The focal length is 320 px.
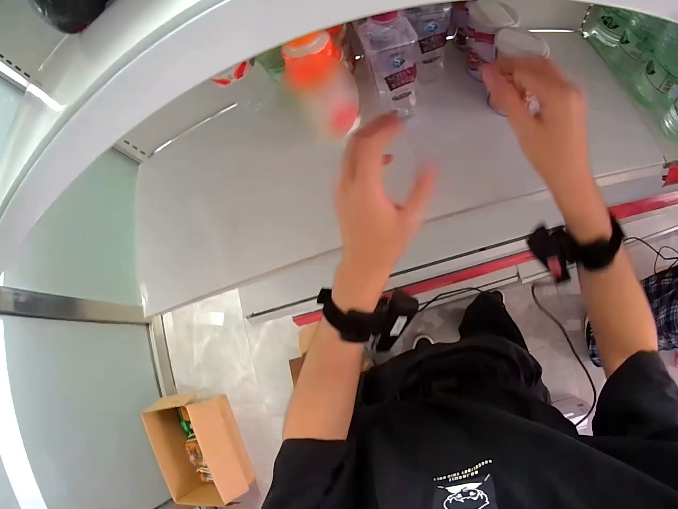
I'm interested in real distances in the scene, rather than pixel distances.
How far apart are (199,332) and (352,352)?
1753 mm

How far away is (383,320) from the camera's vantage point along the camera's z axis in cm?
32.8

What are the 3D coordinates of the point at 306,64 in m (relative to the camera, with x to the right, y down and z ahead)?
(-0.046, -0.227, 0.339)

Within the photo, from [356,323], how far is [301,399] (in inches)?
4.41

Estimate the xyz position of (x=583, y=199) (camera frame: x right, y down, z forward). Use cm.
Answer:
(20.5, -5.3, 21.6)

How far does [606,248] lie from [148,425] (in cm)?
193.2

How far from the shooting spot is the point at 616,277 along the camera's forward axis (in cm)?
23.3

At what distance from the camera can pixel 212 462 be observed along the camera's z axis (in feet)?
3.925

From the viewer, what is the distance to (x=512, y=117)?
8.73 inches

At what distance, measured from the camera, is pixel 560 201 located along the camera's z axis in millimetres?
230

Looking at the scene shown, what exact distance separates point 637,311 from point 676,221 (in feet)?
5.769

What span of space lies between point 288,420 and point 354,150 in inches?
11.63

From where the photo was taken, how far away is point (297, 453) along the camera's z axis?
317 mm

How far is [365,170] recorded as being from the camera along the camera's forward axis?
0.266m

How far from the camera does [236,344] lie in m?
1.704

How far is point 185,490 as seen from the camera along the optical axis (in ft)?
4.466

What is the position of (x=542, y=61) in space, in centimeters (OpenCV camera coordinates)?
(16.5, -17.4, 20.1)
